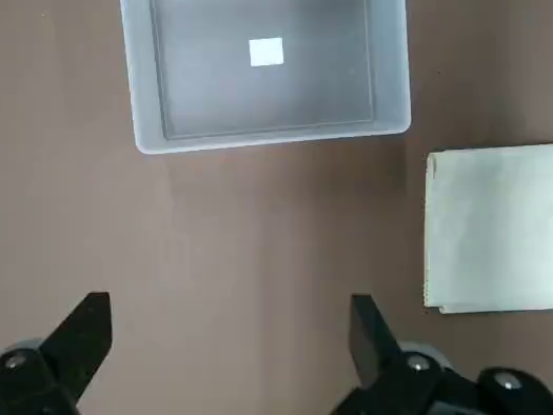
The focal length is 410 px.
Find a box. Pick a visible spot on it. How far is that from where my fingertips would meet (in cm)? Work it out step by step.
Where the fingertips would meet: pixel (232, 300), depth ≈ 15.6 cm
Box: pixel (139, 125), depth ≈ 48.3 cm
Forward = object depth - fingertip depth = 48.3 - 15.6 = 32.7 cm
Right of the fingertips ≈ -12.8 cm
Down from the fingertips ≈ -10.1 cm
Distance = sqrt(forward^2 + right^2 + down^2) = sqrt(32.7^2 + (-12.8)^2 + (-10.1)^2) = 36.5 cm
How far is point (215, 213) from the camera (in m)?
0.59
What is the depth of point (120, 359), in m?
0.61
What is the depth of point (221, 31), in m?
0.56
